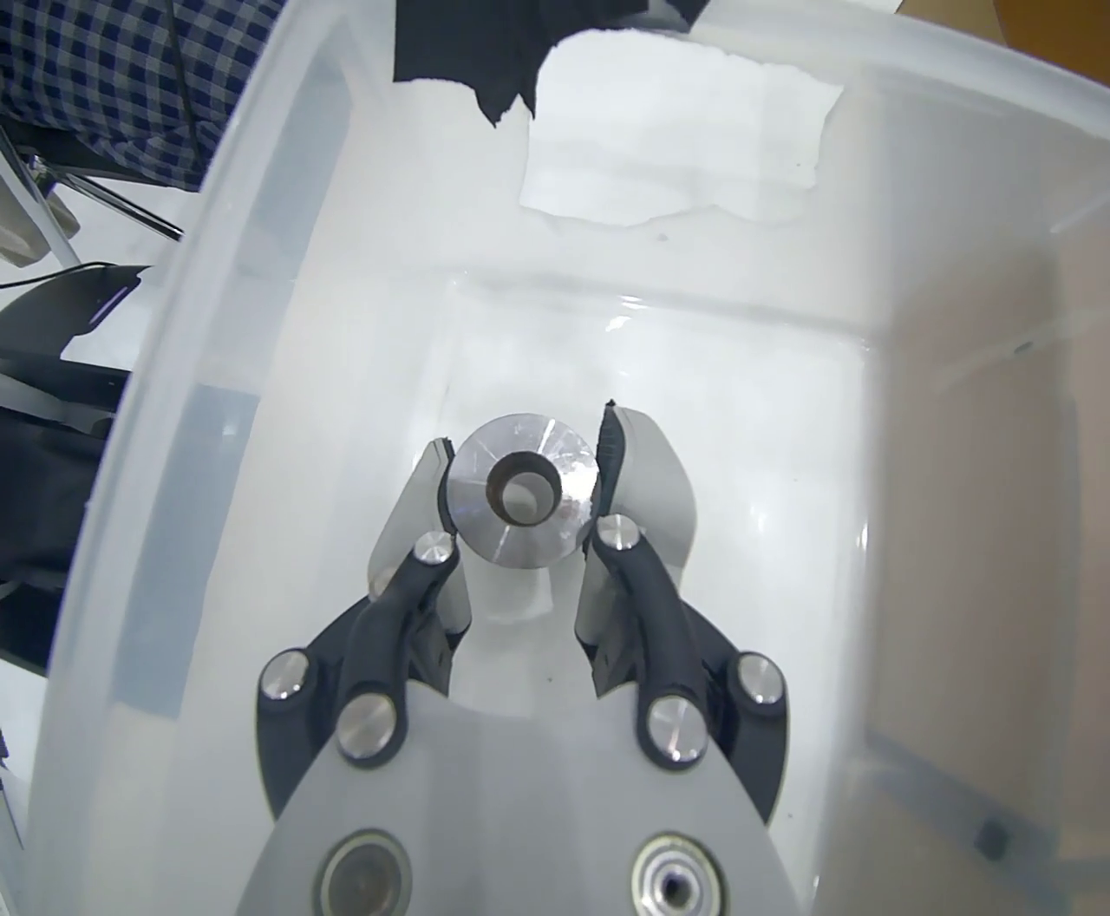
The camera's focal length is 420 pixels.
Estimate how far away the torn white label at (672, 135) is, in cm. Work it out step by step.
Physical size: about 7.1 cm
Endpoints: (536, 112), (817, 161)
Size in pixels = sqrt((817 - 536)^2 + (161 - 112)^2) = 285 px
Distance = focal length * physical size / size in pixels = 420 * 7.1 / 285 = 10.5 cm
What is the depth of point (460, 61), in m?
0.09
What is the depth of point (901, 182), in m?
0.10
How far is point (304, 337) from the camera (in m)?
0.16
